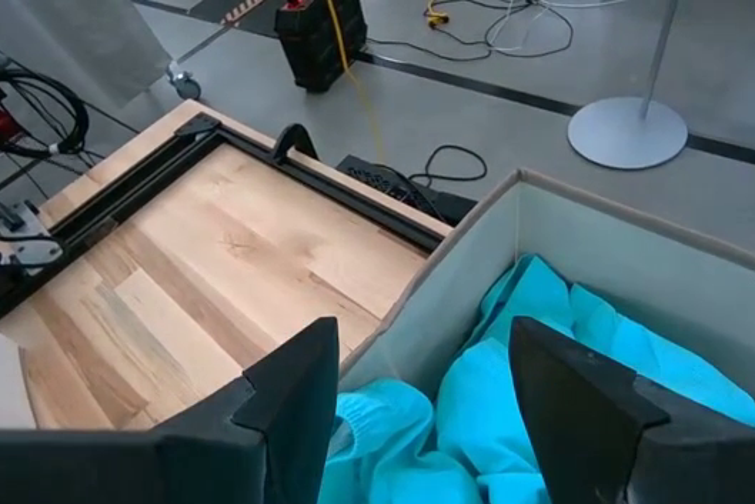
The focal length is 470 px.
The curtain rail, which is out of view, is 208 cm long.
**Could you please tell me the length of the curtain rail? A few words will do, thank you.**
It is 208 cm long.

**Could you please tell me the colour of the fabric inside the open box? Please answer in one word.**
Turquoise

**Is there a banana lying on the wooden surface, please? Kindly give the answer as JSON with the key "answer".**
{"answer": "no"}

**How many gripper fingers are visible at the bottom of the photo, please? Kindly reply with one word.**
Two

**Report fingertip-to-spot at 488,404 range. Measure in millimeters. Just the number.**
187

